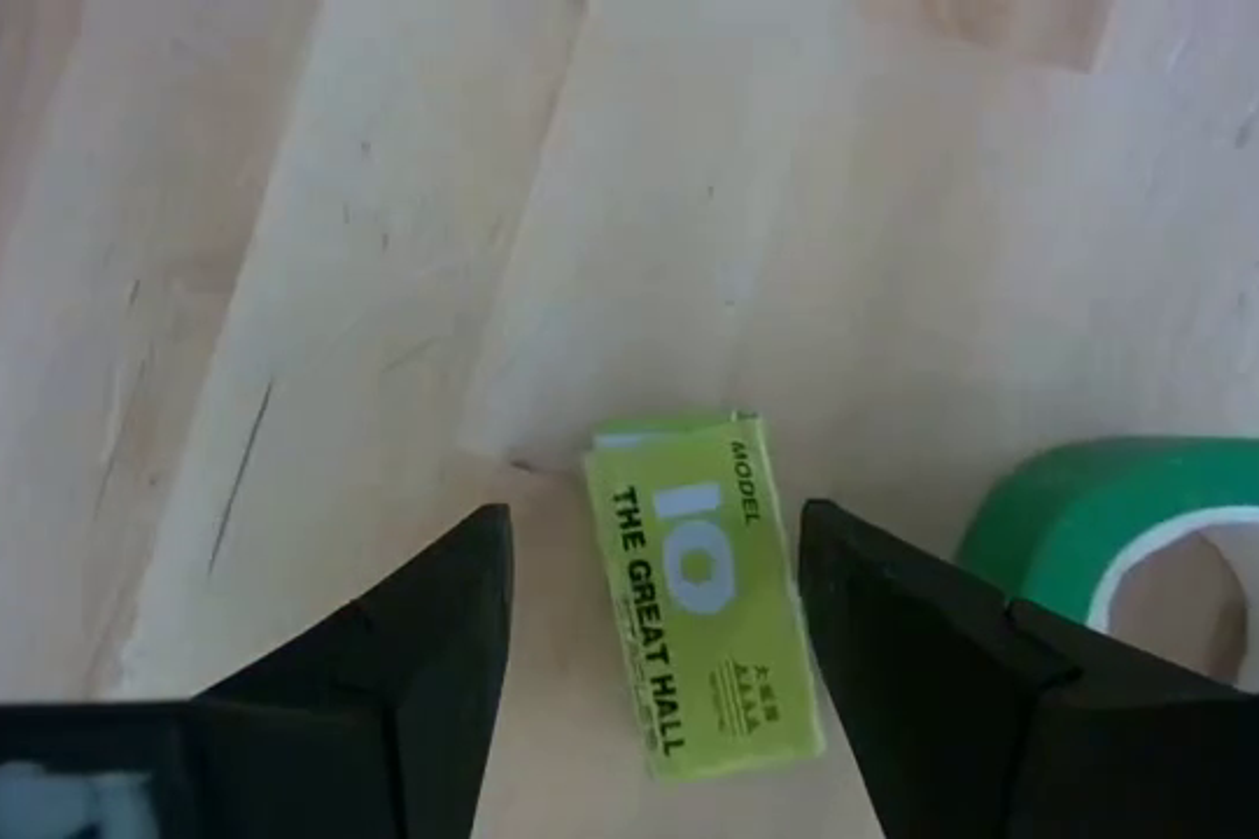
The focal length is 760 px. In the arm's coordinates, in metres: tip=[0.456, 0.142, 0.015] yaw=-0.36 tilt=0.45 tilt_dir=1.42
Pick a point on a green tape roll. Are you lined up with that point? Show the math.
Green tape roll: pixel (1103, 499)
Where the gripper would land: (674, 547)
Error right in the image ≈ 0.058 m
Error up in the image ≈ 0.007 m
Image right, in the arm's axes = (cos(yaw), sin(yaw)) = (cos(-0.36), sin(-0.36)) = (0.936, -0.352)
Image up, in the arm's axes = (-sin(yaw), cos(yaw)) = (0.352, 0.936)
Move = error right * image right + error up * image up = 0.058 * (0.936, -0.352) + 0.007 * (0.352, 0.936) = (0.057, -0.014) m
Goal = tip + move = (0.456, 0.142) + (0.057, -0.014) = (0.513, 0.128) m
Distance to move = sqrt(0.057^2 + (-0.014)^2) = 0.059 m
Lined up (within 0.02 m)? 0.059 >= 0.02, so no
